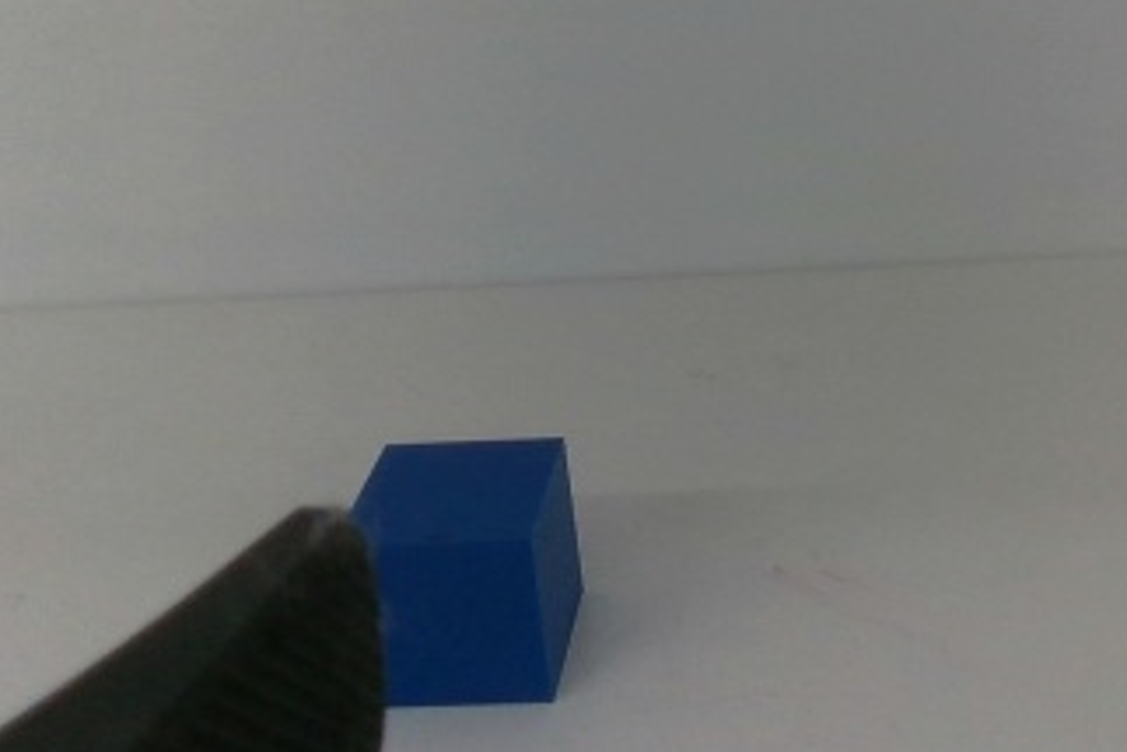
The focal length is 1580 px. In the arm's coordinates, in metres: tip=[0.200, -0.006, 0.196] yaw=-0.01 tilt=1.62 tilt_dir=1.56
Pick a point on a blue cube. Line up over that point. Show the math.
Blue cube: pixel (463, 512)
Spot straight below the gripper: below the image
Gap right in the image ≈ -0.094 m
Gap up in the image ≈ 0.258 m
Image right, in the arm's axes = (cos(yaw), sin(yaw)) = (cos(-0.01), sin(-0.01)) = (1.000, -0.010)
Image up, in the arm's axes = (-sin(yaw), cos(yaw)) = (0.010, 1.000)
Move = gap right × image right + gap up × image up = -0.094 × (1.000, -0.010) + 0.258 × (0.010, 1.000) = (-0.091, 0.259) m
New position = tip + move = (0.200, -0.006) + (-0.091, 0.259) = (0.109, 0.253) m
Distance to move = √((-0.091)² + 0.259²) = 0.275 m
Lined up before the move (within 0.02 m)? 0.275 ≥ 0.02, so no
